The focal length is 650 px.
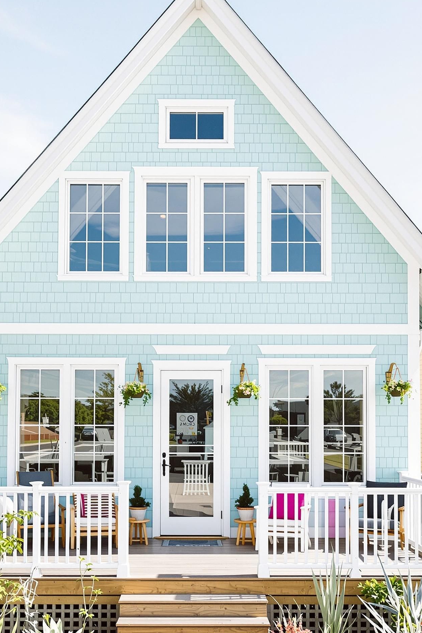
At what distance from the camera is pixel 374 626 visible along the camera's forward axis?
6.93m

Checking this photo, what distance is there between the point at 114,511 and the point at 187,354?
2380mm

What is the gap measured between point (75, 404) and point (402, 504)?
474 cm

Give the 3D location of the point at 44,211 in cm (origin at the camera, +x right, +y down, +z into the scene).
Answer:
(-248, -156, 961)

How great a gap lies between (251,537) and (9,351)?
4.37 m

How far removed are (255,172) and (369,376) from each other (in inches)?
136

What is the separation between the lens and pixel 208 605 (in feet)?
23.6

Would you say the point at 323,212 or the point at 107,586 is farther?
the point at 323,212

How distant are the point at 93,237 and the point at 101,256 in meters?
0.31

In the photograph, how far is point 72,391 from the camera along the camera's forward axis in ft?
31.3

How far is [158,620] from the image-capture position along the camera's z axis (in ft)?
23.2

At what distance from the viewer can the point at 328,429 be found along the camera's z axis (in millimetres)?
9597

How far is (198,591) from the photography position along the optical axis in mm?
7445

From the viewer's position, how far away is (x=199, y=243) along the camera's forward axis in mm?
9677

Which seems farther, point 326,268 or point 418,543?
point 326,268

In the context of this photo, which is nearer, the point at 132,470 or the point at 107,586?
the point at 107,586

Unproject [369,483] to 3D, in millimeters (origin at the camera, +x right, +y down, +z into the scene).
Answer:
(2238, 2357, 9289)

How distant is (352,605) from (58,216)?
6.48m

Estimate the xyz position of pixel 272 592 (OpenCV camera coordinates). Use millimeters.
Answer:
(693, 3102, 7445)

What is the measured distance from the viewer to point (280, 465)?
31.5ft

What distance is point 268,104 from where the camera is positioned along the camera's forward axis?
969 cm
